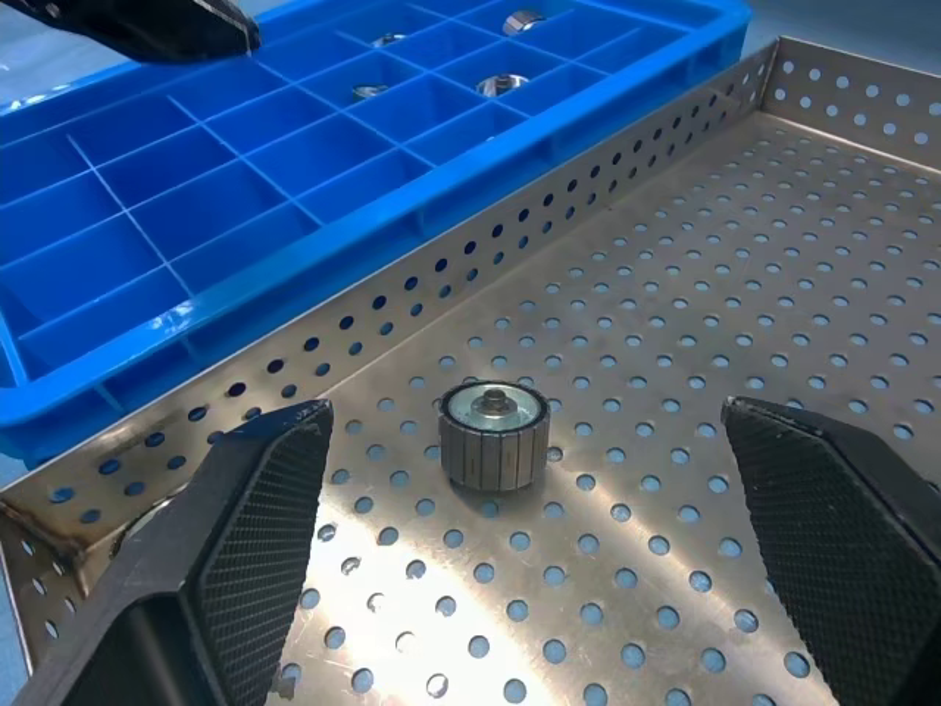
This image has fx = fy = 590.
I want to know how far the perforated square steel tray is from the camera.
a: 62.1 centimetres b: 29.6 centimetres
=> b
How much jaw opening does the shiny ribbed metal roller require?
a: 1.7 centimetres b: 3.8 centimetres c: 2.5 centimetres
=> b
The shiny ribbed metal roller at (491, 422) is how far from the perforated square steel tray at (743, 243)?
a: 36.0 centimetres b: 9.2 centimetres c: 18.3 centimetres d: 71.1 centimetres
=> c
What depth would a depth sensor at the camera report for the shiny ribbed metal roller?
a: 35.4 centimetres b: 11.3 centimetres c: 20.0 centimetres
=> c
